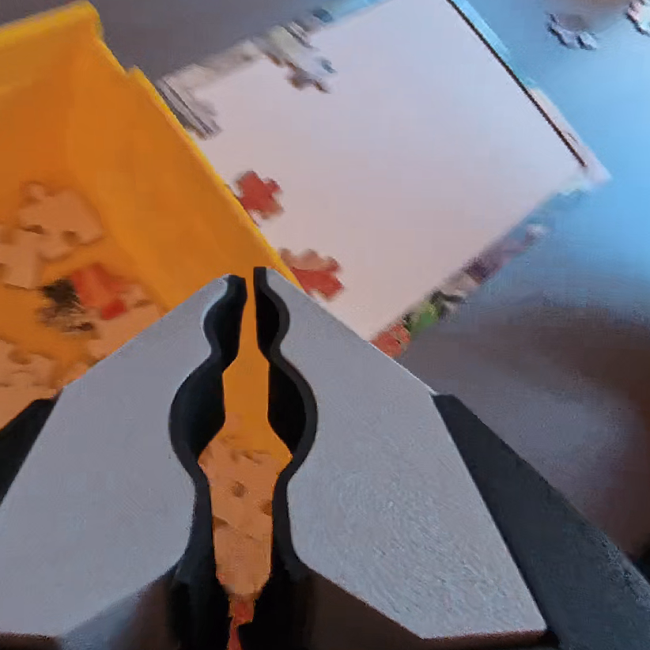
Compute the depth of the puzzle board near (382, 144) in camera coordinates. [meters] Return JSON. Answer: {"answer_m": 0.436}
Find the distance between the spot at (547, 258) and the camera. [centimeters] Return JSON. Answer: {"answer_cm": 46.2}
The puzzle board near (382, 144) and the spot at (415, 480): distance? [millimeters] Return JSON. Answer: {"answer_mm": 381}
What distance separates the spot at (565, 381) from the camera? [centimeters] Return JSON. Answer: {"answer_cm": 43.3}
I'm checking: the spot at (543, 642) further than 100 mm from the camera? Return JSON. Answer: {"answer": false}
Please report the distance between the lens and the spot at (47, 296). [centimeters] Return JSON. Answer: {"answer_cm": 31.0}
